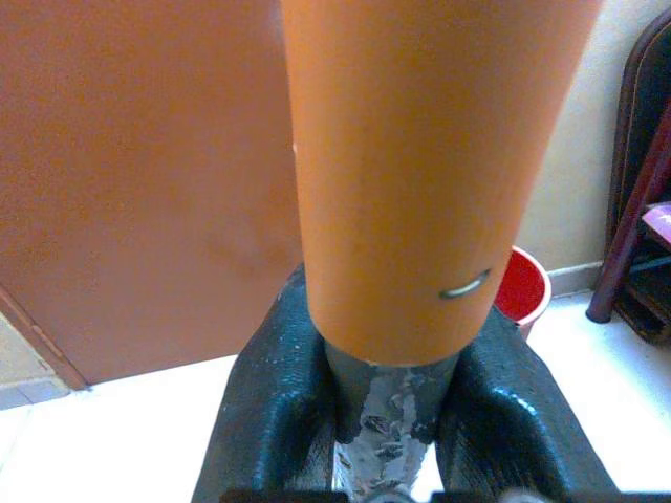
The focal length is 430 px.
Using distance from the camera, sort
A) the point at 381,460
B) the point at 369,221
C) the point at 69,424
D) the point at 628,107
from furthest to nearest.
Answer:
1. the point at 69,424
2. the point at 628,107
3. the point at 381,460
4. the point at 369,221

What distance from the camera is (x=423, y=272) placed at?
58 mm

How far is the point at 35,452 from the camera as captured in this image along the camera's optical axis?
0.921 metres

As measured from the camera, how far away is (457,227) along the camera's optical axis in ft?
0.180

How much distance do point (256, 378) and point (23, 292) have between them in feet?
3.355

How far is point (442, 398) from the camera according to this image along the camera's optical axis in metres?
0.068

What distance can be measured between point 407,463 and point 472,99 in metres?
0.064

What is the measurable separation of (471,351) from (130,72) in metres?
0.752

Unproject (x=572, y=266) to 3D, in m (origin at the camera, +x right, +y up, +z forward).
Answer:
(0.556, -0.033, 1.023)

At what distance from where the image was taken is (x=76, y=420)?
0.965 meters

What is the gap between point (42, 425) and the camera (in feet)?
3.181

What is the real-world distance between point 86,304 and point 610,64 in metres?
1.116

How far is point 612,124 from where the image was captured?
2.708 ft

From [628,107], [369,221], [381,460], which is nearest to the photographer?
[369,221]

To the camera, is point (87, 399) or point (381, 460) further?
point (87, 399)

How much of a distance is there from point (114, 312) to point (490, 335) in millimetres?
996

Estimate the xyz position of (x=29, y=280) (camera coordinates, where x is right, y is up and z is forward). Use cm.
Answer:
(-62.1, -5.5, 84.8)

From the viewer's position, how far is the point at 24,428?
0.972 metres

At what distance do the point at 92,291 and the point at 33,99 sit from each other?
38.9 centimetres

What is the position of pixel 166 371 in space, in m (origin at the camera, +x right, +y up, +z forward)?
(-0.422, -0.287, 1.031)

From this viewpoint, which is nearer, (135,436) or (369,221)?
(369,221)

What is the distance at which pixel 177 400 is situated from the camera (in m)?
0.959

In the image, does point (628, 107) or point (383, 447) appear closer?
point (383, 447)
